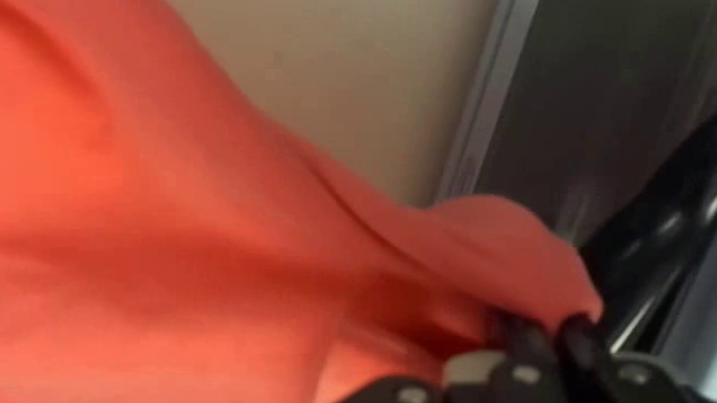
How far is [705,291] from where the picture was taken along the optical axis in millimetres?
182

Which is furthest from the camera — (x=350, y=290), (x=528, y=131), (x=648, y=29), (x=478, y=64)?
(x=478, y=64)

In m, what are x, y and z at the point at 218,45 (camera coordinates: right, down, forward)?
(-0.054, -0.060, 0.321)

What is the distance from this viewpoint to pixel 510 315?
151 millimetres

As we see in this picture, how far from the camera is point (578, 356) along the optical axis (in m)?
0.134

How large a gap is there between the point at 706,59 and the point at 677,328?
0.067 meters

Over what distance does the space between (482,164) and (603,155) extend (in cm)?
7.8

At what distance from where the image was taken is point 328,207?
14.9 cm

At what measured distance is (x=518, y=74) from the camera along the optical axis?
295 mm

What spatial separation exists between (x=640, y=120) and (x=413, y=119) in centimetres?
13.9

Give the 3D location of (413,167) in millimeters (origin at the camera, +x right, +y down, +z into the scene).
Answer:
(24, -15, 359)

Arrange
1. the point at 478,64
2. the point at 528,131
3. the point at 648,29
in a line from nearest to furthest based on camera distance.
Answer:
the point at 648,29, the point at 528,131, the point at 478,64

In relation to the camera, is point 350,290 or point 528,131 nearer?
point 350,290

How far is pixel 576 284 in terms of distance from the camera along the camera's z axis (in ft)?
0.498

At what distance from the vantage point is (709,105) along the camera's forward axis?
197 mm

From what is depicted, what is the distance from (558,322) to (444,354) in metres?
0.023

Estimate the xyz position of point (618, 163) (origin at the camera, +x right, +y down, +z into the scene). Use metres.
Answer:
(0.074, -0.011, 0.231)

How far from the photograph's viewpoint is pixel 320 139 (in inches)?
13.56

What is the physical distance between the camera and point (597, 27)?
0.251m

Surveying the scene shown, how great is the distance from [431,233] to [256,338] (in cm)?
4.3

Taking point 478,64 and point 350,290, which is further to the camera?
point 478,64
